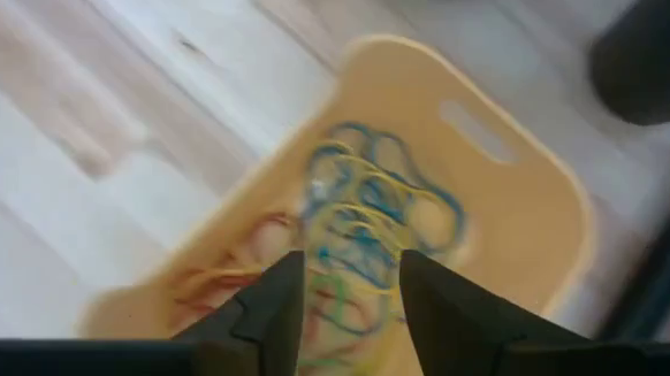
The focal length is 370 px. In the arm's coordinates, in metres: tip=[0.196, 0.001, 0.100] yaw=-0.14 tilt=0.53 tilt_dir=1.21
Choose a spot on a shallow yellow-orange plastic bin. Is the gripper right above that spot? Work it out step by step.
Shallow yellow-orange plastic bin: at (522, 244)
Where the gripper would land: (309, 261)
Gap right in the image: about 0.114 m
Gap up in the image: about 0.010 m
Image right, in the arm's axes = (cos(yaw), sin(yaw)) = (cos(-0.14), sin(-0.14)) = (0.990, -0.140)
Image up, in the arm's axes = (-sin(yaw), cos(yaw)) = (0.140, 0.990)
Move = gap right * image right + gap up * image up = 0.114 * (0.990, -0.140) + 0.010 * (0.140, 0.990) = (0.114, -0.006) m
Target = tip + move = (0.196, 0.001) + (0.114, -0.006) = (0.310, -0.005) m
Distance to move = sqrt(0.114^2 + (-0.006)^2) = 0.114 m
Lined up (within 0.02 m)? 0.114 >= 0.02, so no
